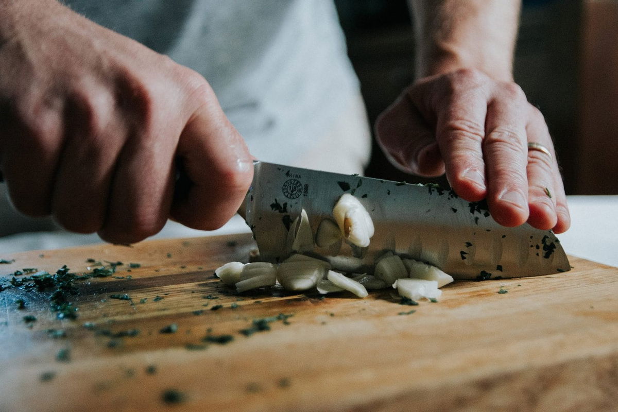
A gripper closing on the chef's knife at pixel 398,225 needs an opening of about 0.047 m.
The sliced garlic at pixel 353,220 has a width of 0.016 m.
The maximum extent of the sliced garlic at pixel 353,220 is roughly 0.028 m.
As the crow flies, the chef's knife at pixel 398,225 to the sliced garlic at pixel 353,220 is 0.027 m.
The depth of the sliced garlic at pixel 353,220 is 0.408 m.
